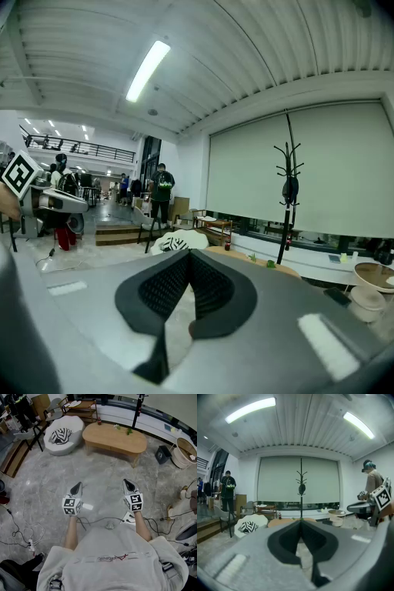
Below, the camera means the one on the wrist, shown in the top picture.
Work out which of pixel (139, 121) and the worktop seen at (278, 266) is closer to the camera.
The worktop seen at (278, 266) is closer.
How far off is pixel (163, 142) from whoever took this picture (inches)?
The depth is 158.0 inches.
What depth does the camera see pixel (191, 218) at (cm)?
258.6 centimetres.
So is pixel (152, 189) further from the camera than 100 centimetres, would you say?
yes
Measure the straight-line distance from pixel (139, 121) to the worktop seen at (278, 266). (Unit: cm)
Roughly 368.2 centimetres in a straight line.
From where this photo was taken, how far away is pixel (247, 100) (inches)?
It's roughly 64.6 inches from the lens.
